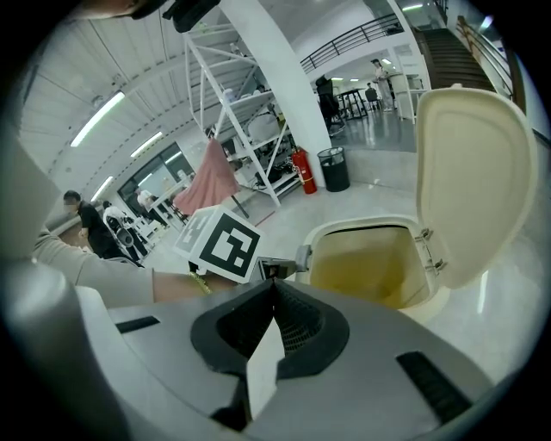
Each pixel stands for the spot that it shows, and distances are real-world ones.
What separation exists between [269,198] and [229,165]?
1.921ft

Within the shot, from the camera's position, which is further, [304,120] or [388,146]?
[304,120]

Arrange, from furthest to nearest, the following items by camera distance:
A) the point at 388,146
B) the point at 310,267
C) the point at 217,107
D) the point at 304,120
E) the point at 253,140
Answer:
1. the point at 217,107
2. the point at 253,140
3. the point at 304,120
4. the point at 388,146
5. the point at 310,267

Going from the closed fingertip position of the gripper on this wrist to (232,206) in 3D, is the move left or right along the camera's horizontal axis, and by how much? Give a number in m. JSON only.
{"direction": "left", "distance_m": 0.646}

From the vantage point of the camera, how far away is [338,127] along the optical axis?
6.609 ft

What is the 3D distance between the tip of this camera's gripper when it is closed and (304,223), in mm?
877

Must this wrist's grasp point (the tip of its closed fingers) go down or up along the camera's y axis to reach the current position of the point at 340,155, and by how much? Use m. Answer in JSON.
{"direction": "up", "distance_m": 0.570}

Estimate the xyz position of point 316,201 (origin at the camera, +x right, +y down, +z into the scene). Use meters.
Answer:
(0.353, -0.150, 1.092)

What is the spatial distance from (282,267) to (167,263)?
215.5 centimetres

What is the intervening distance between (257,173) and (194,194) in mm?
710

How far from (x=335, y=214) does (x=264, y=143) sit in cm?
86.0

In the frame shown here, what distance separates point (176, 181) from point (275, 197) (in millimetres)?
5216

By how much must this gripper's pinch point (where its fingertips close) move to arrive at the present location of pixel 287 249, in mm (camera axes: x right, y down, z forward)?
(83, 144, 730)

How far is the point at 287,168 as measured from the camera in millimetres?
1405

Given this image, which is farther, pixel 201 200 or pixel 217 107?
pixel 217 107

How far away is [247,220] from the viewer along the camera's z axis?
4.542 ft

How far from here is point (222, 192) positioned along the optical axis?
1.24m

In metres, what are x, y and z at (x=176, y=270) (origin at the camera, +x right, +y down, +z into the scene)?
(-1.188, 0.617, 1.274)

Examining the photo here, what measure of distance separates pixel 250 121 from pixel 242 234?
219.8 cm

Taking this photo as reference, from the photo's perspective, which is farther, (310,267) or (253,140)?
(253,140)

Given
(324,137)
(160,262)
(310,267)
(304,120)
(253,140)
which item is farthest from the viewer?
(160,262)

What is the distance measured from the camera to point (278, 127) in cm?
108.3

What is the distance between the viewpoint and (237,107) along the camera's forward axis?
912 millimetres

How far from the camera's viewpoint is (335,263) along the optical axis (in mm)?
317

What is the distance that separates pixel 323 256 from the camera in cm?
30.0

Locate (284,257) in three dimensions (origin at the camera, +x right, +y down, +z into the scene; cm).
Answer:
(5.6, 23.8, 79.9)

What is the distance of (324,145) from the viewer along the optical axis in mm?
1045
